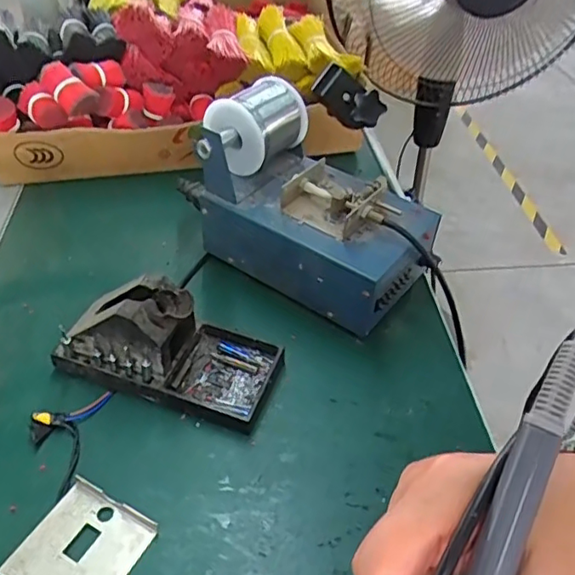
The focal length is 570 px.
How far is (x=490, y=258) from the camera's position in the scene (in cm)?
186.5

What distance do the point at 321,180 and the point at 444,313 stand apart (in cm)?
16.4

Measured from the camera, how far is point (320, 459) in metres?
0.398

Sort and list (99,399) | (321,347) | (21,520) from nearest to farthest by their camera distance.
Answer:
(21,520), (99,399), (321,347)

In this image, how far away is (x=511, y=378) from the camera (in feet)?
4.905

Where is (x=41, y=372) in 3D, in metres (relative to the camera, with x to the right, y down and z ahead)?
(-0.193, 0.067, 0.449)

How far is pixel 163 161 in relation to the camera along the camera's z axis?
67.4 cm

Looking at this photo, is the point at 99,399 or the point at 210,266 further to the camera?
the point at 210,266

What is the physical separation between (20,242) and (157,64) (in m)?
0.280

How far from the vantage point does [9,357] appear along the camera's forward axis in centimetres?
45.9

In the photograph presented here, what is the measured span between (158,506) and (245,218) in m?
0.244

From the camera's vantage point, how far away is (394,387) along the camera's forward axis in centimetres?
44.3

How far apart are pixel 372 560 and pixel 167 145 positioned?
21.79 inches

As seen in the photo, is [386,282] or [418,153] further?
[418,153]

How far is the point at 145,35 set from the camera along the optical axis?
687mm

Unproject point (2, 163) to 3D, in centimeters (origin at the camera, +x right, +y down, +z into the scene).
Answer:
(-31.3, -13.6, 62.8)

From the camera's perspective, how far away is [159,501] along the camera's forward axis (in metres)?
0.372

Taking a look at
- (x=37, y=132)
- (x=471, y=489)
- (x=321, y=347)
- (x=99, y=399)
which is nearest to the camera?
(x=471, y=489)

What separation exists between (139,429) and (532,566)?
0.294m

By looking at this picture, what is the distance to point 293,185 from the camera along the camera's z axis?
1.645 ft

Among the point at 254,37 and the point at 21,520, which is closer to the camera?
the point at 21,520

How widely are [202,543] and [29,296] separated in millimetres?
280

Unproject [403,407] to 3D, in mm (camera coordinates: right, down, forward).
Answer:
(88, 90, 432)
